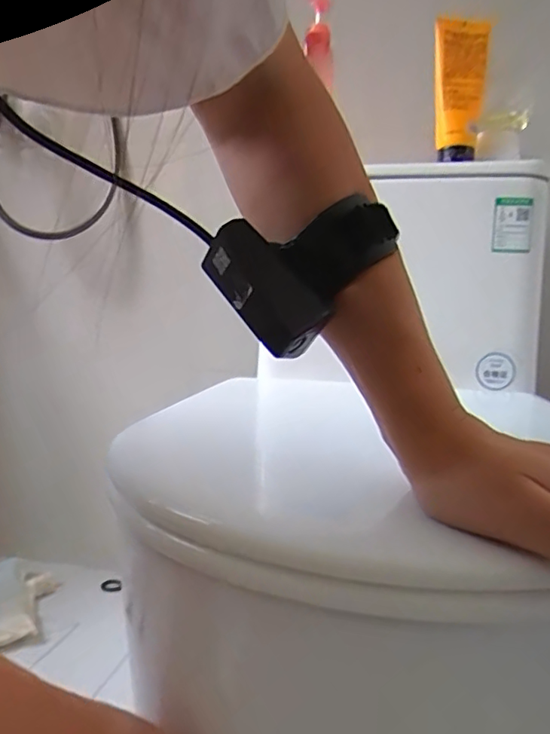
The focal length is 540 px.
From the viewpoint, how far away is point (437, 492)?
0.796 ft

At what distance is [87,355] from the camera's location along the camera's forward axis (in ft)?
3.357

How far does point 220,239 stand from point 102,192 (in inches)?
31.42

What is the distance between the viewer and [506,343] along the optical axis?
0.660m

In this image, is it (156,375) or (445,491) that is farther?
(156,375)

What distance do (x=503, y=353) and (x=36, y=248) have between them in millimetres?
854

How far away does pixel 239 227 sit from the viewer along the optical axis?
0.893 feet

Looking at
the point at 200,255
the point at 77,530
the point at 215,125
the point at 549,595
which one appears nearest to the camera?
the point at 549,595

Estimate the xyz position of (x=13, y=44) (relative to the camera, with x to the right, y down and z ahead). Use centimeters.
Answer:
(-11.5, -14.1, 23.8)

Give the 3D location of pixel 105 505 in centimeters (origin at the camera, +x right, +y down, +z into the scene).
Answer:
(-31.1, 25.4, 99.6)

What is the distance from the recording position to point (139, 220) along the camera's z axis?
3.164 feet

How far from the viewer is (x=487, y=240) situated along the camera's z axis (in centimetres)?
66.8

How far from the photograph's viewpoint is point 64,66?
238 millimetres

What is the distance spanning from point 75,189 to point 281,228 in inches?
32.87

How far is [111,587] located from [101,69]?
3.080ft

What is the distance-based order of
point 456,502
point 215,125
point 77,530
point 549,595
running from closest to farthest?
point 549,595, point 456,502, point 215,125, point 77,530

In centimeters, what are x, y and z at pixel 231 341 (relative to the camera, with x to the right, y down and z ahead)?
(-7.0, -4.1, 87.1)

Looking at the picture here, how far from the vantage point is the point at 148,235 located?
95.9 centimetres

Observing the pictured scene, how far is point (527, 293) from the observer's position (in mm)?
648

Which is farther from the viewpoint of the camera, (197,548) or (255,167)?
(255,167)

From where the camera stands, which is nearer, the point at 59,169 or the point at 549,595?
the point at 549,595

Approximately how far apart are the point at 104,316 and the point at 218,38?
32.20 inches

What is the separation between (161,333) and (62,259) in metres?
0.256
